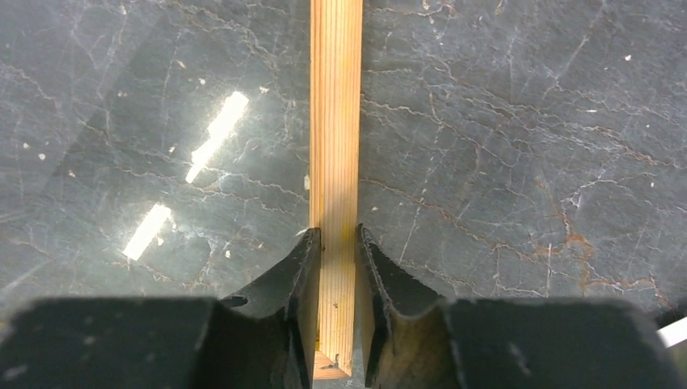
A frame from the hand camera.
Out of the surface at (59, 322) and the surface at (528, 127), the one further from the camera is the surface at (528, 127).
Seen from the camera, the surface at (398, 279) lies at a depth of 8.9 centimeters.
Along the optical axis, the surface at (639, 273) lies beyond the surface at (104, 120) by 3.0 centimeters.
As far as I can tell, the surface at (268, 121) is 15.4 centimeters from the camera.
